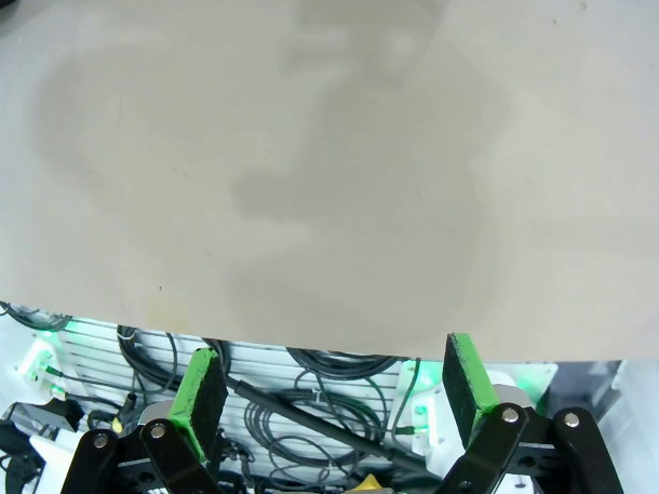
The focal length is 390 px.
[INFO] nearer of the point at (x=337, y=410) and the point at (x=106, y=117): The point at (x=106, y=117).
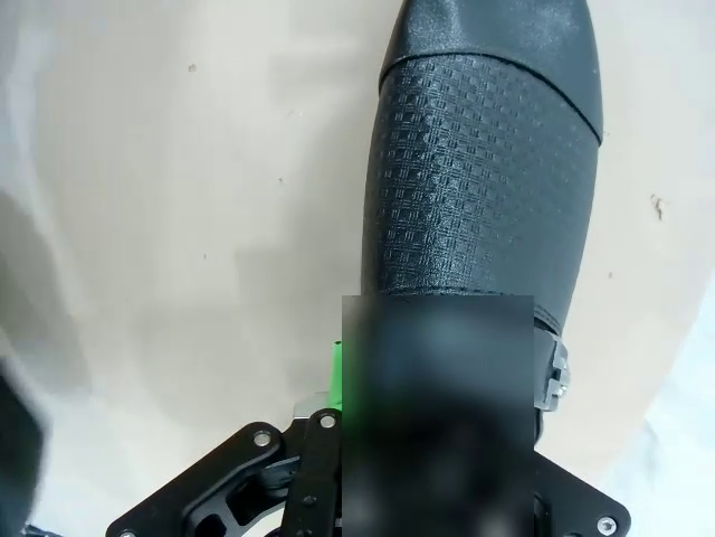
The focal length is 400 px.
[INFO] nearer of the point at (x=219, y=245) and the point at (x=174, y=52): The point at (x=174, y=52).
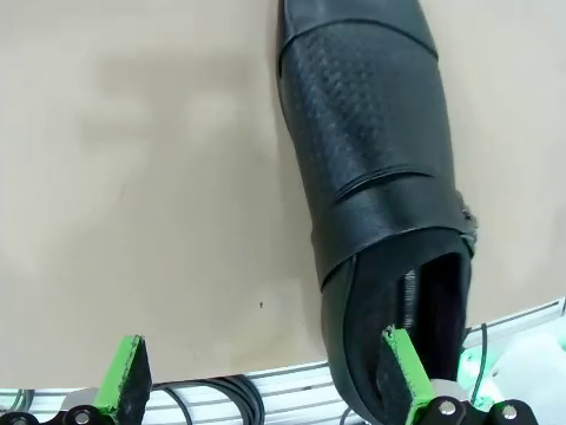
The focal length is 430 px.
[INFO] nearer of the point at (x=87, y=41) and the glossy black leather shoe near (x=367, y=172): The glossy black leather shoe near (x=367, y=172).
